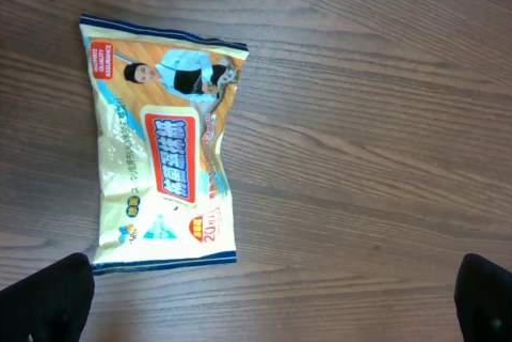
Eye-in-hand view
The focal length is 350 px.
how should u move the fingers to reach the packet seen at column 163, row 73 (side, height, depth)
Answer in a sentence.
Shift 8.4 cm left, 0.5 cm up and 20.7 cm forward.
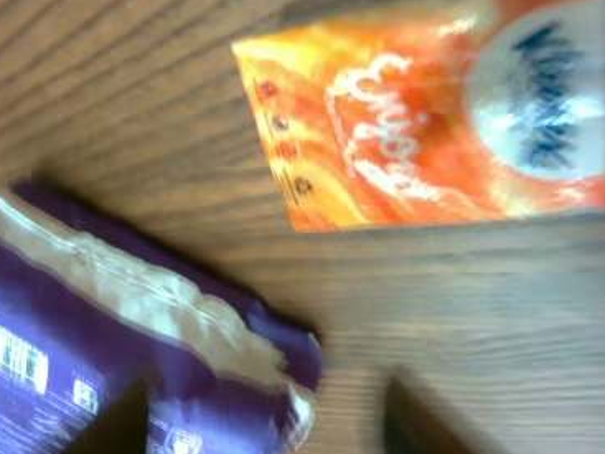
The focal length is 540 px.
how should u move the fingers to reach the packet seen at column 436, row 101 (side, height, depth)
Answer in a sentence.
Shift 3.5 cm right, 4.4 cm up and 3.5 cm forward.
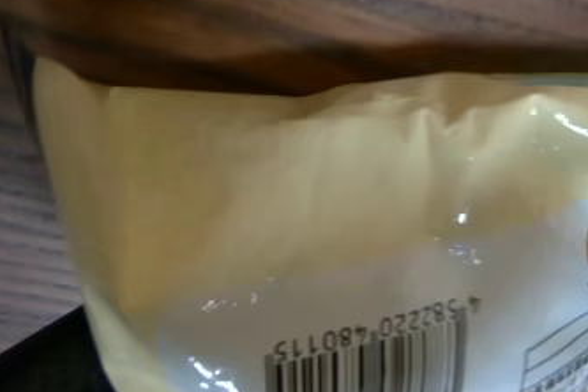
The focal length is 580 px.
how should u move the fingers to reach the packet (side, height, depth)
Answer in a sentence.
Shift 0.1 cm right, 2.3 cm up and 0.8 cm back.
